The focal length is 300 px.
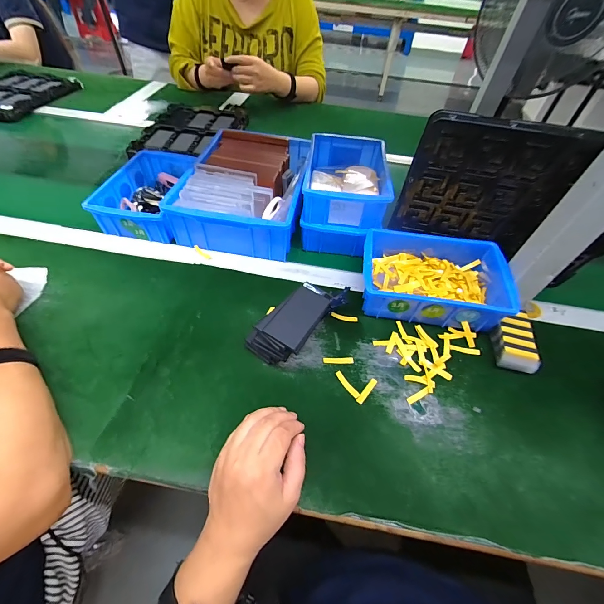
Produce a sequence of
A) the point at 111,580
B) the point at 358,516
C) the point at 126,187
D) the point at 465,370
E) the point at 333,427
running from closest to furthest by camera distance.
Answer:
the point at 358,516 < the point at 333,427 < the point at 465,370 < the point at 126,187 < the point at 111,580

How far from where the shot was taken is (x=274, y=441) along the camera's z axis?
27.0cm

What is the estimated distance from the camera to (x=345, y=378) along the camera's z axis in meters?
0.379

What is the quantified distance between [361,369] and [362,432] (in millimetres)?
79

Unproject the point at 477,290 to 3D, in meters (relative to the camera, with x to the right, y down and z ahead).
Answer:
(0.254, -0.016, 0.439)

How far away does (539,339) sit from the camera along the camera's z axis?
1.612 feet

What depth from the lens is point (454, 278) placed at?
1.486 ft

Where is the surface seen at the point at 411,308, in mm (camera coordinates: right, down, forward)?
(150, 9, 414)

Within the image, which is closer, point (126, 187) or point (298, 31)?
point (126, 187)

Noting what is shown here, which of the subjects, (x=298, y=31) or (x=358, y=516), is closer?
(x=358, y=516)

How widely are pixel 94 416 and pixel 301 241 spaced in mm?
377

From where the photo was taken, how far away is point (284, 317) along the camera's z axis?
0.352 meters

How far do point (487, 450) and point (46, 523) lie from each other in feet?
1.427

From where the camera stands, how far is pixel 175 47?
0.949 m

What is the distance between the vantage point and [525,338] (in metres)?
0.397

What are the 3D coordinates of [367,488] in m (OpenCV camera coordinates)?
(0.067, 0.189, 0.307)

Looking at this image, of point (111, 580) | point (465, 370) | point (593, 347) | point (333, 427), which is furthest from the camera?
point (111, 580)

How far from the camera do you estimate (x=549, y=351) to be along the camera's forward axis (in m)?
0.500

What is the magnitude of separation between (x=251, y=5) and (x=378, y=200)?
33.44 inches

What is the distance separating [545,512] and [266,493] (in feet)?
0.924

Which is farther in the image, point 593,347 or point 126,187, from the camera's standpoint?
point 126,187

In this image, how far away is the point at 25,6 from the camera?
1026mm

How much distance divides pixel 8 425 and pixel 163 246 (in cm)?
31.4
